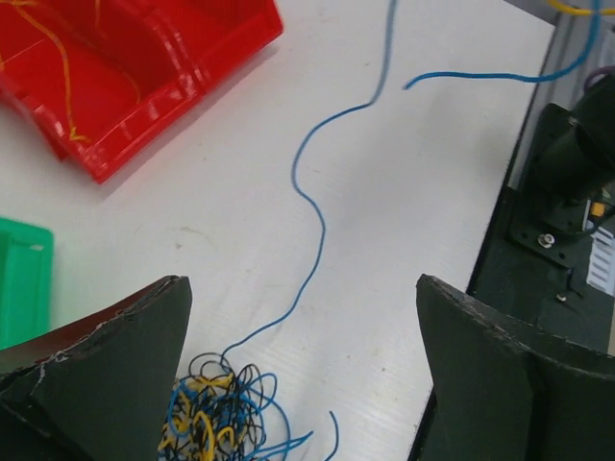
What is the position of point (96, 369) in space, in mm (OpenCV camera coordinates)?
(-43, 28, 83)

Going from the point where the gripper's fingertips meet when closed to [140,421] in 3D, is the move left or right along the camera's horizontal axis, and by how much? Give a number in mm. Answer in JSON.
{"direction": "left", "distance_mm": 41}

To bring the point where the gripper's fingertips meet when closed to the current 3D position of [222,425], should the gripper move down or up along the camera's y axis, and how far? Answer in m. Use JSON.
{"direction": "down", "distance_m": 0.111}

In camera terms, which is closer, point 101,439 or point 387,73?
point 101,439

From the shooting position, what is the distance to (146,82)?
1.279 ft

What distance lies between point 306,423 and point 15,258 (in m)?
0.229

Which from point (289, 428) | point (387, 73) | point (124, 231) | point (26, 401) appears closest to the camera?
point (26, 401)

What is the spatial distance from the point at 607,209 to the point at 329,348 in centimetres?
33.7

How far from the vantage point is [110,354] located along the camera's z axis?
0.089 meters

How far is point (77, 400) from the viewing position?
0.251ft

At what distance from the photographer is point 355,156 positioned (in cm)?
40.7

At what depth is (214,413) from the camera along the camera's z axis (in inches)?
10.86

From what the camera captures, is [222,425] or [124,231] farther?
[124,231]

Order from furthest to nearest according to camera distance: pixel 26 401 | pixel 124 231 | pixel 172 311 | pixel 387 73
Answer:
pixel 387 73
pixel 124 231
pixel 172 311
pixel 26 401

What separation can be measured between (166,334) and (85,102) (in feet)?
1.087

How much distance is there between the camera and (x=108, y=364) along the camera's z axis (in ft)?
0.289

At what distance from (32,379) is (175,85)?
1.084 feet

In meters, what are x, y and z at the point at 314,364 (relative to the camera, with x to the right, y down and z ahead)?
(0.005, 0.103, 0.320)

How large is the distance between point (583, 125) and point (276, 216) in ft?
0.885

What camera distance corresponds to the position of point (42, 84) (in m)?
0.372

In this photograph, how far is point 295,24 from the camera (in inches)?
18.42

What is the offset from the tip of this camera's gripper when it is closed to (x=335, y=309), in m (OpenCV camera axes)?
(0.025, 0.045, 0.191)

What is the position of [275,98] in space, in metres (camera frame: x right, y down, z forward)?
(-0.032, -0.132, 0.420)

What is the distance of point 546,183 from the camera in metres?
0.420

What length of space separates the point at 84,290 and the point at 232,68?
0.764 ft

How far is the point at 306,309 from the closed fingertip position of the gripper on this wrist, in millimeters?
192

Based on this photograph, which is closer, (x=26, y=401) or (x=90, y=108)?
(x=26, y=401)
